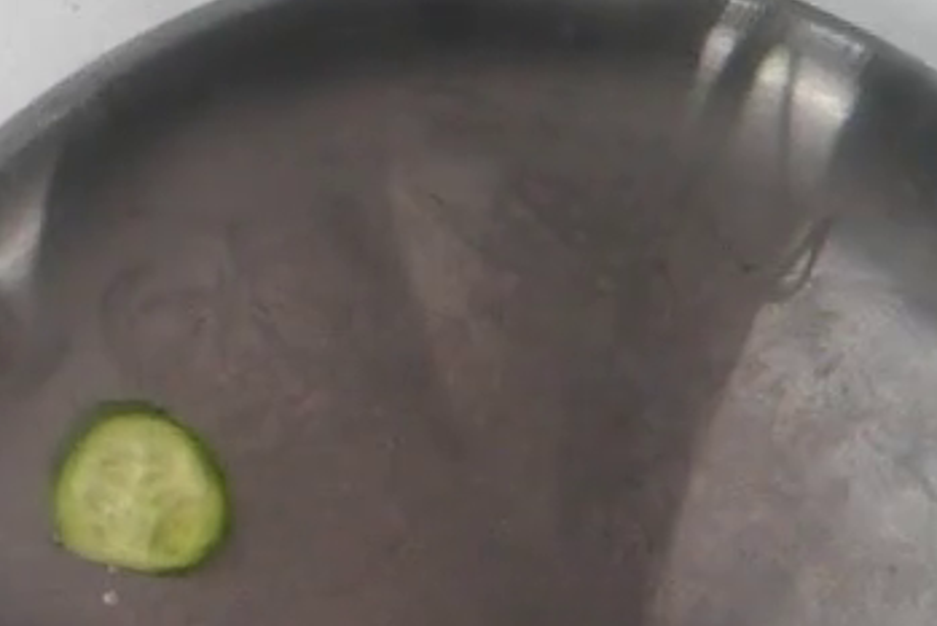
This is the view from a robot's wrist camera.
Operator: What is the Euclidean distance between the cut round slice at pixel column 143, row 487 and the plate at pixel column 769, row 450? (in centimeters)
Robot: 10.9cm
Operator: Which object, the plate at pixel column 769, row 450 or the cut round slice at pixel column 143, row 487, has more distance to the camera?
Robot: The plate
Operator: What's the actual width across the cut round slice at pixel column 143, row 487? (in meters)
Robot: 0.025m
